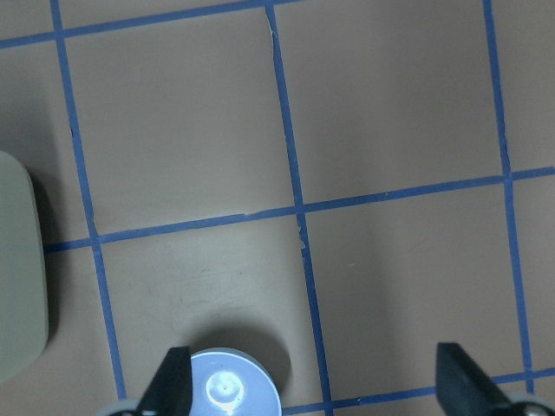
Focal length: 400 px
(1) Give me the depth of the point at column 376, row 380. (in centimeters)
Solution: 47.8 cm
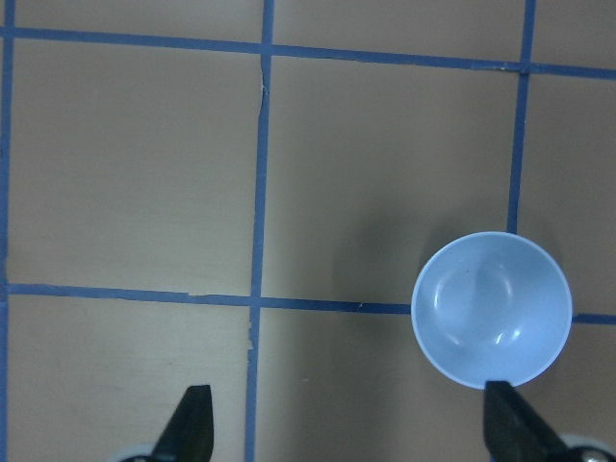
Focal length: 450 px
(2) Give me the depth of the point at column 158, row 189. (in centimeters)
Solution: 42.3 cm
